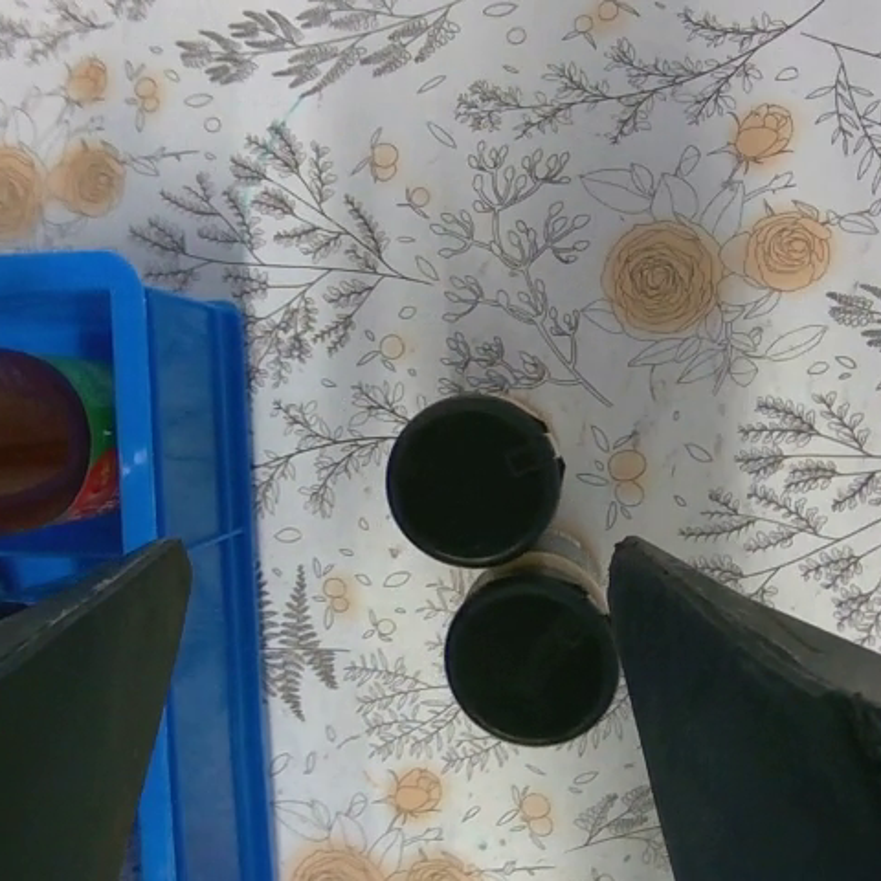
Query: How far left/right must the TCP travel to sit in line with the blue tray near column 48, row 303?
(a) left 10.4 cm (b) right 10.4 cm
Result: (a)
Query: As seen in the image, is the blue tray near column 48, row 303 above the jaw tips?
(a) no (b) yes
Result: (b)
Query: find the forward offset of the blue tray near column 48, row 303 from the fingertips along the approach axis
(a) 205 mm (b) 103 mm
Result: (b)
